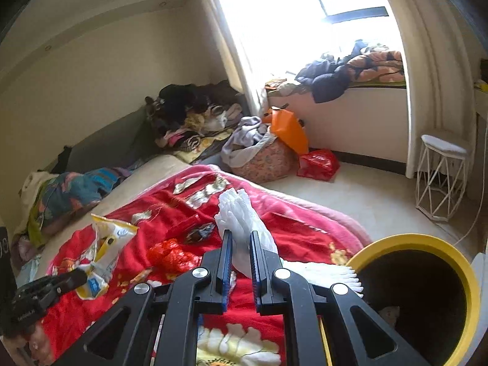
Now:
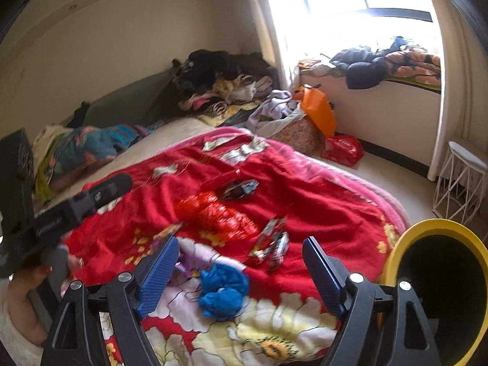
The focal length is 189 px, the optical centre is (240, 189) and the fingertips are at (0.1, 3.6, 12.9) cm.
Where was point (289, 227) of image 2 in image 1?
[236, 266]
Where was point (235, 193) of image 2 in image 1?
[195, 237]
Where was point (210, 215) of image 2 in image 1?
[172, 261]
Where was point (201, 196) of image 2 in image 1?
[165, 244]
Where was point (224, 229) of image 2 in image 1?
[184, 271]
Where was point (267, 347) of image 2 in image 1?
out of view
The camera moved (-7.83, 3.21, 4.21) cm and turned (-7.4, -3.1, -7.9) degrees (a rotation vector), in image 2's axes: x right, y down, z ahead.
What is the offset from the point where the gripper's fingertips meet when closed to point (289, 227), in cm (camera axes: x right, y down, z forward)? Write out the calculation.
In image 1: (236, 266)
Lens distortion: small
Corrected for the turn = (236, 266) rotated by (7.4, 3.1, 7.9) degrees = (238, 238)
Disparity in x = 238 − 289 = -51 px
Pixels from centre = 238 − 240 = -2 px
Depth = (focal length × move right − pixels from centre × move ahead) / disparity = (189 × (-7.83) − (-2) × 4.21) / (-51) = (-1479.87 − (-8.42)) / (-51) = -1471.45 / (-51) = 28.9 cm
Right of the camera ≈ 7.6 cm
Down from the camera ≈ 5.9 cm
From the fingertips = (right, down, depth) − fingertips = (7.6, 5.9, 28.9) − (0.1, 3.6, 12.9) = (7.5, 2.3, 16.0) cm
Would the fingertips close on that exact spot? no
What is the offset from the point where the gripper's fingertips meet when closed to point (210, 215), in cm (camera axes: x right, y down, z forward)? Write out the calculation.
In image 1: (172, 261)
Lens distortion: too large to triangulate
Depth ≈ 30.7 cm
Right of the camera = (x − centre x) × depth / focal length = (210 − 240) × 30.7 / 189 = -4.9 cm
Down from the camera = (y − centre y) × depth / focal length = (215 − 189) × 30.7 / 189 = 4.2 cm
From the fingertips = (right, down, depth) − fingertips = (-4.9, 4.2, 30.7) − (0.1, 3.6, 12.9) = (-5.0, 0.6, 17.8) cm
Would the fingertips close on that exact spot? no
